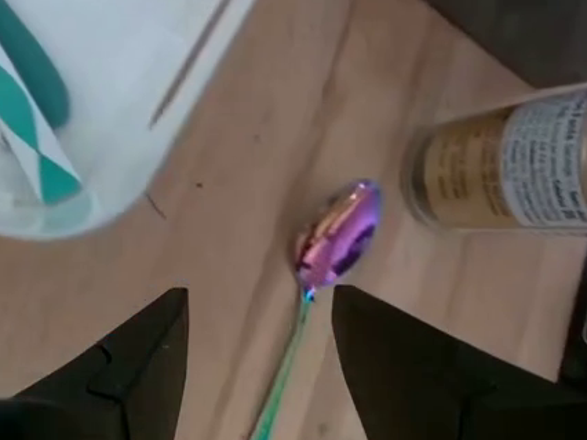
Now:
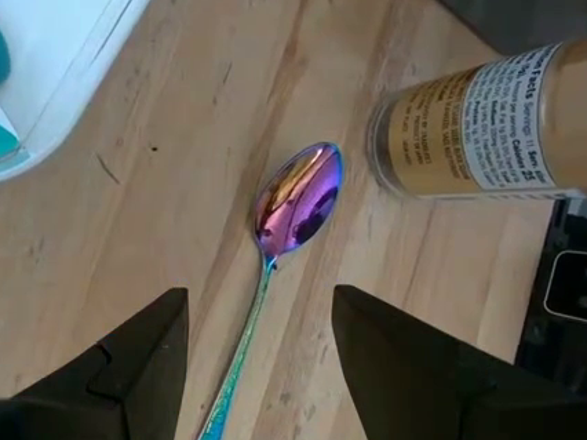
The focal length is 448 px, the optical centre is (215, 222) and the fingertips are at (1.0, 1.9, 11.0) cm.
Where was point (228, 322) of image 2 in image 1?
[267, 355]
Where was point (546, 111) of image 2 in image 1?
out of view
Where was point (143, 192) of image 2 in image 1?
[188, 227]
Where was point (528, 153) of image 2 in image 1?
[569, 193]
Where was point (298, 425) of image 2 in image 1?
out of view
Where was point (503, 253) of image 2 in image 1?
[542, 288]
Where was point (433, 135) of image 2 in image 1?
[470, 172]
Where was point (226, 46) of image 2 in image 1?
[267, 82]
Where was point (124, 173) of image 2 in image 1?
[171, 208]
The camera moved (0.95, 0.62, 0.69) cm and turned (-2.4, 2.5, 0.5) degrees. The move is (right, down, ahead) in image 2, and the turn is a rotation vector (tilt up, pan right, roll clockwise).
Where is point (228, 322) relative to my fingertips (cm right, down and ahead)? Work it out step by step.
Match in image 1: (267, 355)
Lens distortion: small
Corrected for the turn = (267, 355) rotated by (2.4, -2.5, -0.5) degrees = (248, 334)
Shift in x = 248 - 228 = 20 px
Pixels from centre = 248 - 215 = 33 px
Depth = (focal length * move right - pixels from centre * move ahead) / shift = (448 * 0.95 - 33 * 0.69) / 20 = (425.6 - 22.77) / 20 = 402.83 / 20 = 20.1 cm
Right of the camera = (x - centre x) * depth / focal length = (228 - 215) * 20.1 / 448 = 0.6 cm
Down from the camera = (y - centre y) * depth / focal length = (322 - 222) * 20.1 / 448 = 4.5 cm
Offset = (right, down, depth) - fingertips = (0.6, 4.5, 20.1) - (1.0, 1.9, 11.0) = (-0.4, 2.6, 9.1) cm
Between the fingers? no
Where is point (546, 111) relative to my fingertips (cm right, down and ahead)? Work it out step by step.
Match in image 1: out of view, so can't triangulate
Depth by eye ≈ 14.9 cm
Right of the camera = (x - centre x) * depth / focal length = (546 - 215) * 14.9 / 448 = 11.0 cm
Down from the camera = (y - centre y) * depth / focal length = (111 - 222) * 14.9 / 448 = -3.7 cm
Offset = (right, down, depth) - fingertips = (11.0, -3.7, 14.9) - (1.0, 1.9, 11.0) = (10.0, -5.6, 3.9) cm
Between the fingers? no
